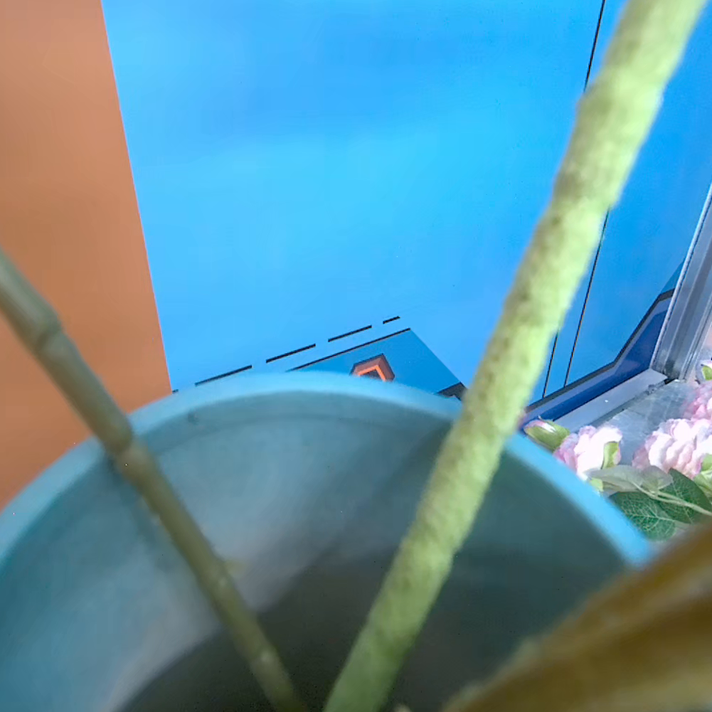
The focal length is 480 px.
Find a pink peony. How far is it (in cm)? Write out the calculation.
Location: (677, 448)
Edges: (682, 472), (693, 419)
Span in pixels = sqrt((693 - 682)^2 + (472 - 419)^2) = 54 px
Actual span: about 4.3 cm
Distance from the camera = focal length * actual span / span in pixels = 480 * 4.3 / 54 = 38.2 cm
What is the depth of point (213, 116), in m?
0.219
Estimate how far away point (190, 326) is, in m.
0.253
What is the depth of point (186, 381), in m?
0.265
